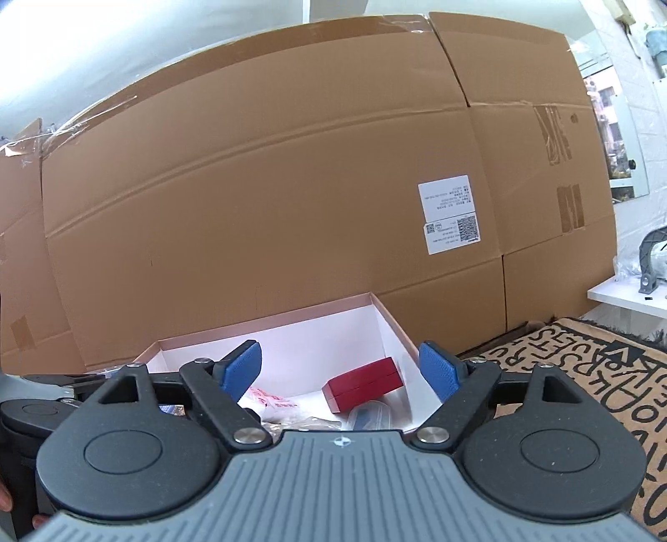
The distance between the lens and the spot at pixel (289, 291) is 37.8 cm.
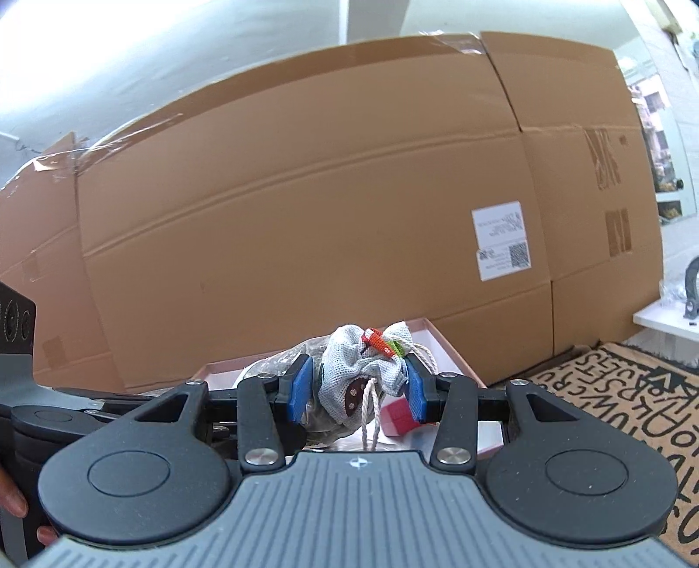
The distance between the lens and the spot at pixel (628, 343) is 44.8 cm.
